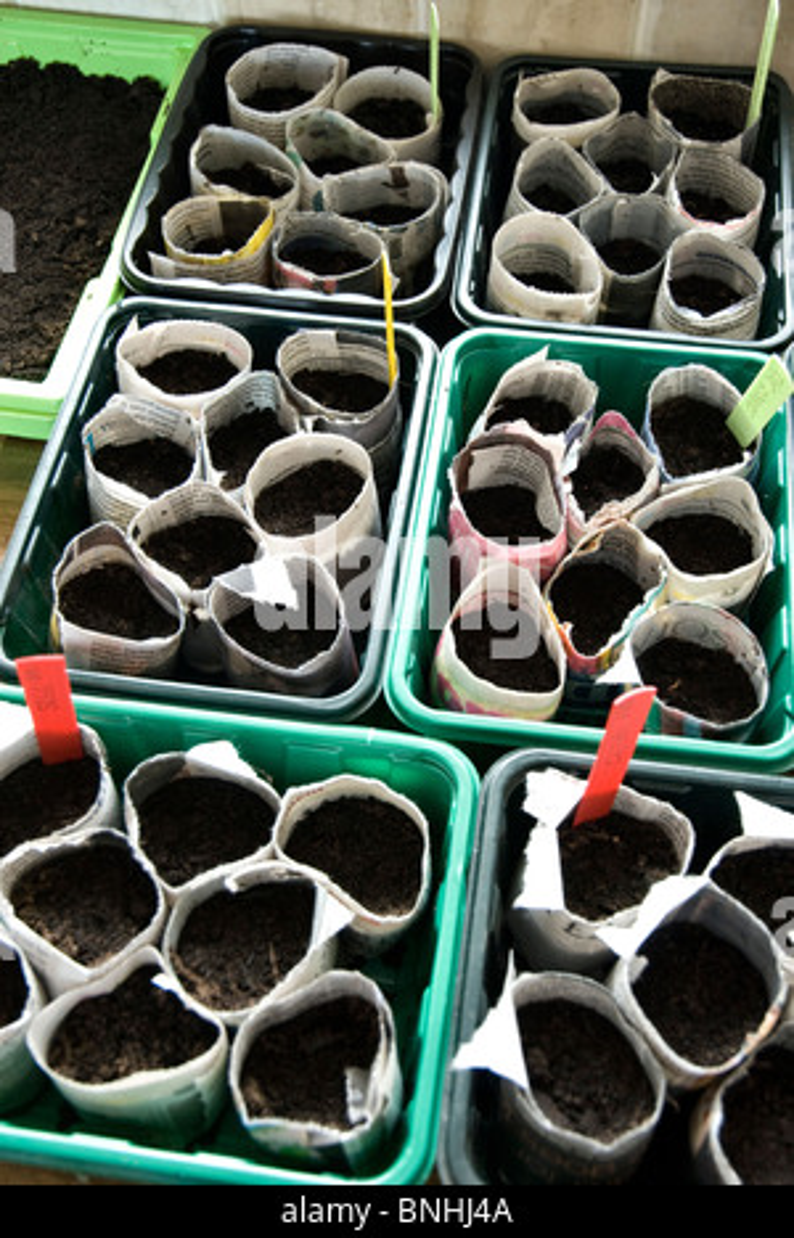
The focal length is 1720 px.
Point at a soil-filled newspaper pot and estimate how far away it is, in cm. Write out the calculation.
Position in the image: (528, 1093)
Edges: (512, 958), (602, 1183)
Size in the image = √((602 - 512)² + (1183 - 958)²) = 242 px
Physical size ≈ 8.1 cm
Depth = focal length · physical size / size in the image = 1720 · 8.1 / 242 = 57.6 cm
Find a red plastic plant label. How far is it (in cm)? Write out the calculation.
Position in the image: (51, 707)
Edges: (38, 657), (64, 760)
Size in the image = √((64 - 38)² + (760 - 657)²) = 106 px
Physical size ≈ 4.0 cm
Depth = focal length · physical size / size in the image = 1720 · 4.0 / 106 = 64.9 cm
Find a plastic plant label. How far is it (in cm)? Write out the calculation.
Position in the image: (615, 752)
Edges: (583, 824), (641, 689)
Size in the image = √((641 - 583)² + (824 - 689)²) = 147 px
Physical size ≈ 5.2 cm
Depth = focal length · physical size / size in the image = 1720 · 5.2 / 147 = 60.8 cm
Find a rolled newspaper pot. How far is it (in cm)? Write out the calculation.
Position in the image: (136, 1054)
Edges: (54, 1001), (220, 1107)
Size in the image = √((220 - 54)² + (1107 - 1001)²) = 197 px
Physical size ≈ 6.9 cm
Depth = focal length · physical size / size in the image = 1720 · 6.9 / 197 = 60.2 cm
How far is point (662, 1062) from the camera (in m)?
0.59
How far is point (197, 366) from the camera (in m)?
0.80
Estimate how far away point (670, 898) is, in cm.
60.7
